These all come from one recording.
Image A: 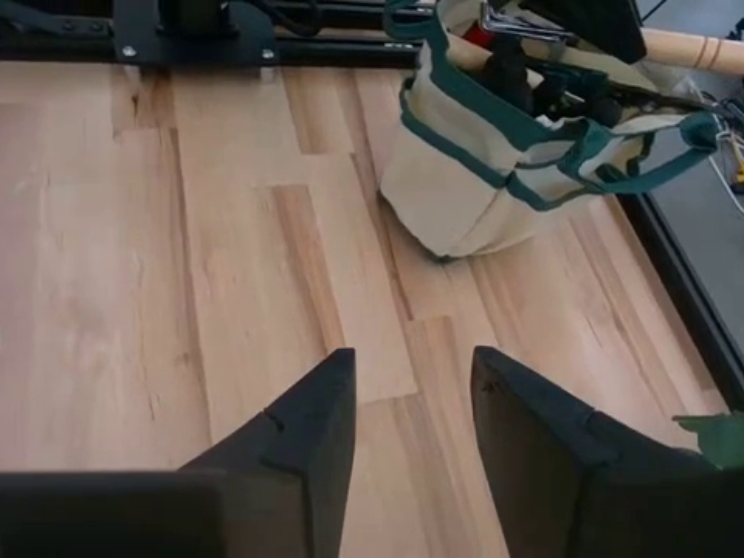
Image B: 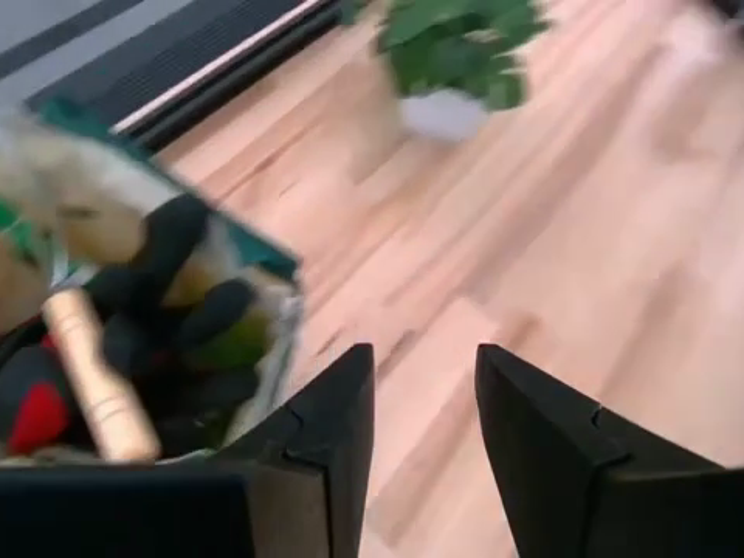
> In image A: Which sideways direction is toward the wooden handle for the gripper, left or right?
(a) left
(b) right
(b) right
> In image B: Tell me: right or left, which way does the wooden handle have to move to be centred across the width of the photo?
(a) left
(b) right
(b) right
